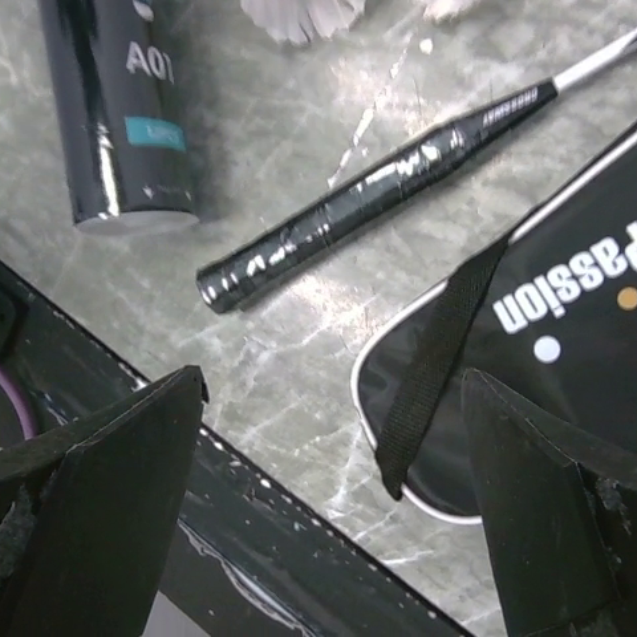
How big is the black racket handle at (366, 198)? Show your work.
True size: about 20.6 cm
Edge pixels: (204, 297), (554, 84)
Size in the image = sqrt((554 - 204)^2 + (297 - 84)^2) = 410 px
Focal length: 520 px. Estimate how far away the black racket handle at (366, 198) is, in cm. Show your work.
Distance = focal length * true size / size in the image = 520 * 20.6 / 410 = 26.1 cm
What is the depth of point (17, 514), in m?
0.069
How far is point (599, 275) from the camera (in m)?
0.217
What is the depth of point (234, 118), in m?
0.306
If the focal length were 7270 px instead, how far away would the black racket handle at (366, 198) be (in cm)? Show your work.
Distance = focal length * true size / size in the image = 7270 * 20.6 / 410 = 365.3 cm
